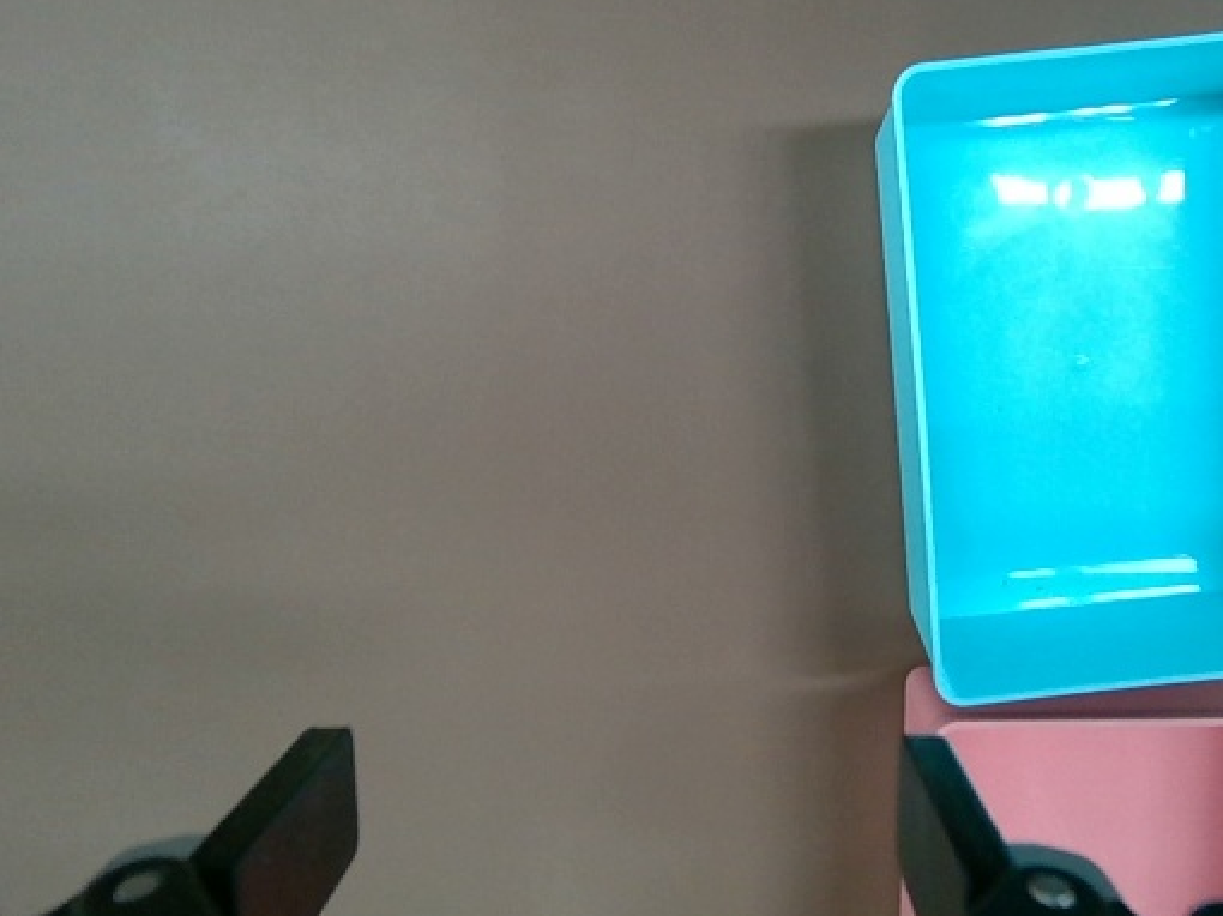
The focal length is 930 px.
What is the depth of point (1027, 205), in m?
0.540
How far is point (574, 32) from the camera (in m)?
0.531
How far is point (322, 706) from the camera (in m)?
0.572
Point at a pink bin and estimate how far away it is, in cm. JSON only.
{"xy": [1205, 792], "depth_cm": 57.2}
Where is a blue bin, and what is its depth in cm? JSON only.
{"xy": [1140, 236], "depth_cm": 54.2}
